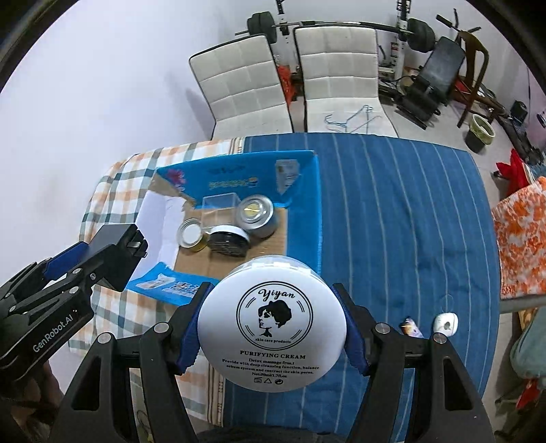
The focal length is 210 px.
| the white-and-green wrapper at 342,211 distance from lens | Can't see any white-and-green wrapper |
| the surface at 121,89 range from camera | 532 millimetres |
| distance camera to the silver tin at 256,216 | 353 millimetres |
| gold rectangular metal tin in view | No |
